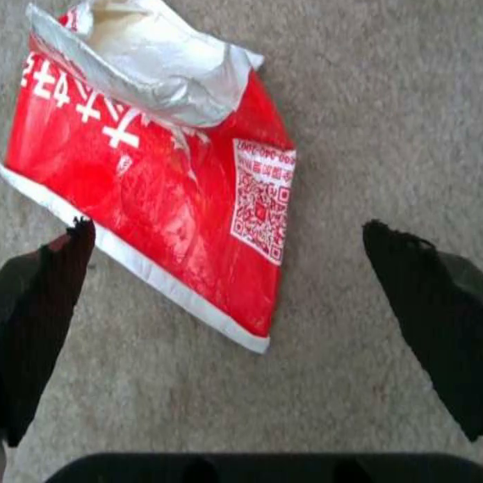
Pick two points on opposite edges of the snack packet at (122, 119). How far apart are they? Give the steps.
True size ≈ 15.6 cm
Edge pixels: (25, 59), (286, 222)
Apparent size = sqrt((286 - 25)^2 + (222 - 59)^2) = 308 px
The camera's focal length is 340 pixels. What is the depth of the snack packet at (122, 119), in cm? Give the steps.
Distance from the camera = focal length * true size / apparent size = 340 * 15.6 / 308 = 17.2 cm
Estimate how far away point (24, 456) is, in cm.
19.4
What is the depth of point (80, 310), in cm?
18.9
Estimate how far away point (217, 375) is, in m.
0.164
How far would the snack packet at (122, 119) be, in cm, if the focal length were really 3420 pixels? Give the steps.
Distance from the camera = focal length * true size / apparent size = 3420 * 15.6 / 308 = 173.2 cm
